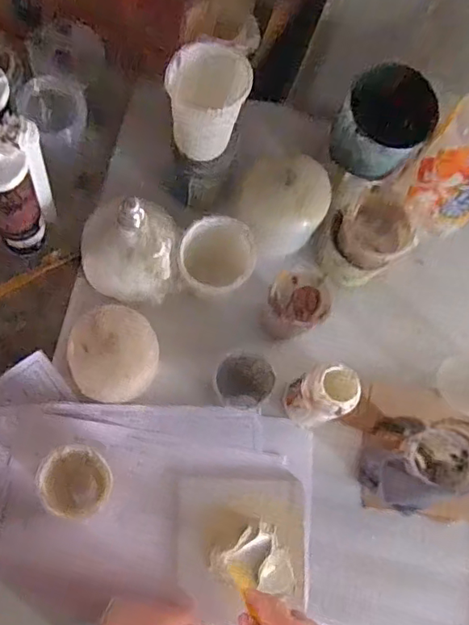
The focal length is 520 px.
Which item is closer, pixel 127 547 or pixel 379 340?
pixel 127 547

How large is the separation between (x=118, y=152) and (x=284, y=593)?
0.54 meters

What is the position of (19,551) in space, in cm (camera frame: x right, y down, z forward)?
(-22.4, 25.1, 49.0)

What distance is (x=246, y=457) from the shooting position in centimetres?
56.7

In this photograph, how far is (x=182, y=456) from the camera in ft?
1.83

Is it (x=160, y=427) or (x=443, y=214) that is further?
(x=443, y=214)

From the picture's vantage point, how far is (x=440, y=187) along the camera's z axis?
621 millimetres

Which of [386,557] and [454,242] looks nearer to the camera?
[386,557]

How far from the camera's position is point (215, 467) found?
56.1cm

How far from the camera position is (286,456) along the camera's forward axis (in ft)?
1.91

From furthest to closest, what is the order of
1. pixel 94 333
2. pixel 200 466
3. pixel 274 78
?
pixel 274 78 > pixel 200 466 > pixel 94 333

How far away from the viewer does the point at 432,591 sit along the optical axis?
56.0 centimetres

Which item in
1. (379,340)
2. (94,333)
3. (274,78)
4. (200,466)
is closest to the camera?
(94,333)

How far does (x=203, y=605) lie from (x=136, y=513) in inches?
4.58

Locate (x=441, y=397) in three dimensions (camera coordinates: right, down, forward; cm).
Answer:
(22.7, 10.2, 63.0)

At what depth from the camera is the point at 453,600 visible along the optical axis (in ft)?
1.83

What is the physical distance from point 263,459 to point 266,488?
3.1cm

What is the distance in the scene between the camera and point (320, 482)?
58.5 cm

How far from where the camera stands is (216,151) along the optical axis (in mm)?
582

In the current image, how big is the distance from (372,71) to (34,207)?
1.209 ft

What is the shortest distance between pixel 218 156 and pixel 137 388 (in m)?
0.26

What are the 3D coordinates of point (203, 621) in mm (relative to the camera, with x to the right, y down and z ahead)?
(-31, 316, 495)

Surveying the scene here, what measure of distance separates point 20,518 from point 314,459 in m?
0.33
